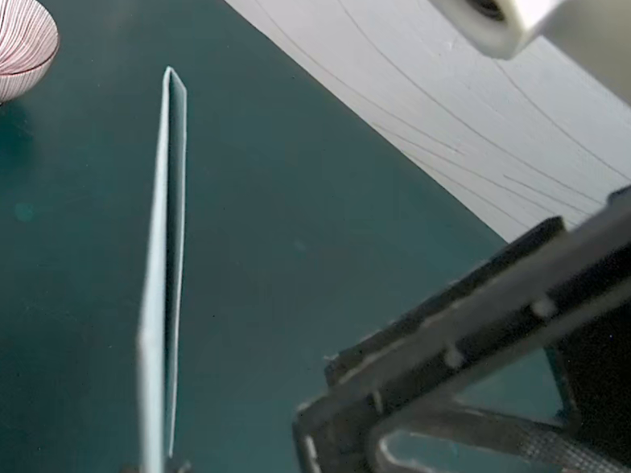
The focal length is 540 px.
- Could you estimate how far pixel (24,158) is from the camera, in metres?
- 0.338 m
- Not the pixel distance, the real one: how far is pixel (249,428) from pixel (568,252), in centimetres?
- 25.4 cm
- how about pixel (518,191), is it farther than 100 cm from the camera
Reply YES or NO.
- NO
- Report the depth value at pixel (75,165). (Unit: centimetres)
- 35.8 cm
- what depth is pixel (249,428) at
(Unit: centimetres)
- 31.5 cm
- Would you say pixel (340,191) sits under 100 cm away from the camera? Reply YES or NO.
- YES
